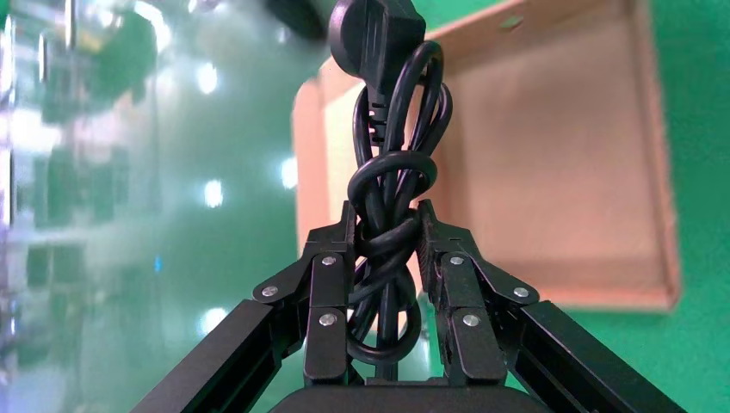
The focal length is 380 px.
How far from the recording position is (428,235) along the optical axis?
138 mm

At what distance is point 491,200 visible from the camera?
35.0 cm

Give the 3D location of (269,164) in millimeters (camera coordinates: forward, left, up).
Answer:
(586, 151, 72)

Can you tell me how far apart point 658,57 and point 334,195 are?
13.47 inches

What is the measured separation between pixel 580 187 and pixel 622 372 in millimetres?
259

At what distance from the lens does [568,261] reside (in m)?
0.31

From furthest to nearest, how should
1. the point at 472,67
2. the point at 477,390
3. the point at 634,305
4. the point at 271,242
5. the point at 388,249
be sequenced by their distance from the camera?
the point at 271,242
the point at 472,67
the point at 634,305
the point at 388,249
the point at 477,390

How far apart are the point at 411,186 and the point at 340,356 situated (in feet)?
0.27

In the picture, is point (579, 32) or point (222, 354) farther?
point (579, 32)

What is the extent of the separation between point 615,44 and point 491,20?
98 mm

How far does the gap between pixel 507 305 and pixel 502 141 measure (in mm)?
268

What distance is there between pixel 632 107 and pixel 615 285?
0.450ft

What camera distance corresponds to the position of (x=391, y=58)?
0.15 m

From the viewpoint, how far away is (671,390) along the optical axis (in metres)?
0.27

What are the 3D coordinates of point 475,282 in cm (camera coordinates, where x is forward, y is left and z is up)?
(11.0, -3.2, -2.1)

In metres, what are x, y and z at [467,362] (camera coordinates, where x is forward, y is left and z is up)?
(0.082, -0.023, -0.034)

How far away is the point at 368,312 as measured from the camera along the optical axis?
15.7 cm

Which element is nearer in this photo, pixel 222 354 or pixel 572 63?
pixel 222 354

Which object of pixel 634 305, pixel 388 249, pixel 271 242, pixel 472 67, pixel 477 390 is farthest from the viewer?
pixel 271 242

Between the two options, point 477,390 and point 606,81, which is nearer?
point 477,390

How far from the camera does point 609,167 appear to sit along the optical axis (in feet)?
0.96

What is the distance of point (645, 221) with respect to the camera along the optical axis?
27.9 cm

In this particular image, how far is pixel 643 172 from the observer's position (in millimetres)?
280
